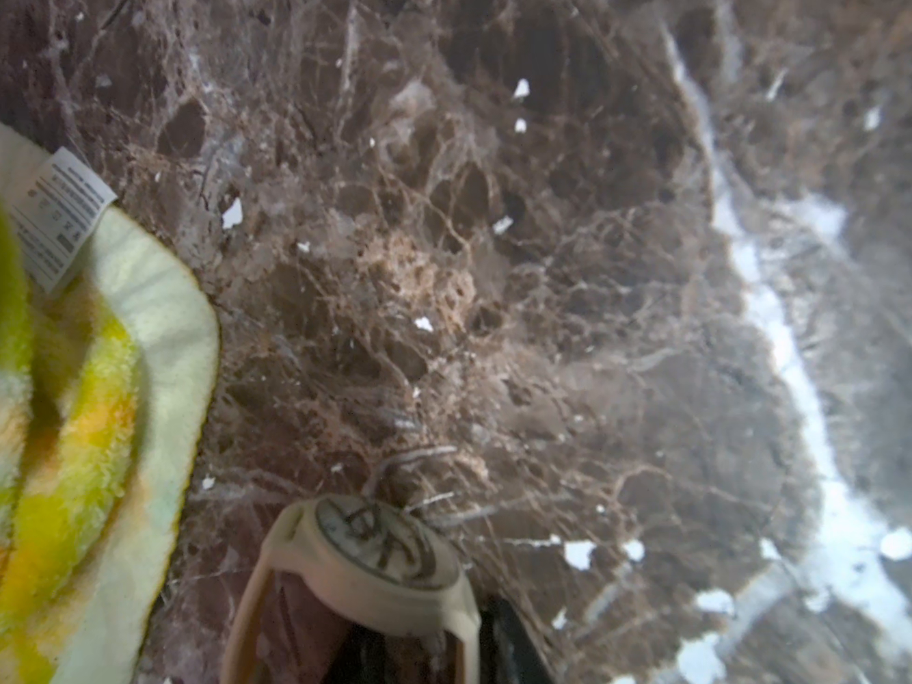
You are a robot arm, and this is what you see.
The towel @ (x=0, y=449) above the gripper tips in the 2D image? yes
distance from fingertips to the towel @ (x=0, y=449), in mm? approx. 95 millimetres
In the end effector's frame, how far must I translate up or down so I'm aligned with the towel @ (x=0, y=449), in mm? 31 millimetres up
